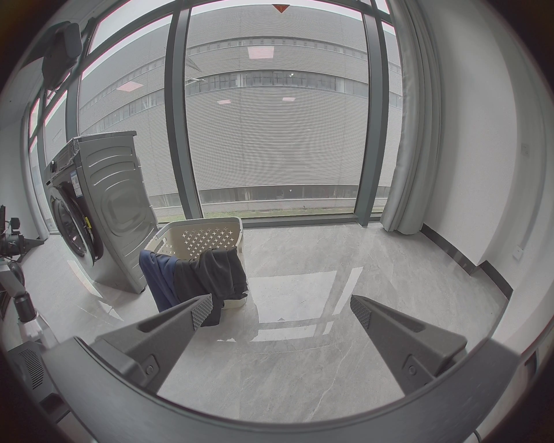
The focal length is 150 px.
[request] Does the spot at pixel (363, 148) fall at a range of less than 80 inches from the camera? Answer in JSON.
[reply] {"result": true}
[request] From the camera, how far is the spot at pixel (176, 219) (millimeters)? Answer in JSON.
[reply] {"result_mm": 1250}
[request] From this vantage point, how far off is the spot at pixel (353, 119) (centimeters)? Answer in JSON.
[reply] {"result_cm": 98.2}
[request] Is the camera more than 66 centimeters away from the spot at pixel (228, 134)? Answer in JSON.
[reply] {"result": true}
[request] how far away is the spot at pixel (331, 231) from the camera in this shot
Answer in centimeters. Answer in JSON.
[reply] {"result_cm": 120.5}
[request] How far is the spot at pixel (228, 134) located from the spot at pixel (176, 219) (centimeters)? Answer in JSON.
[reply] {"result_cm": 89.4}
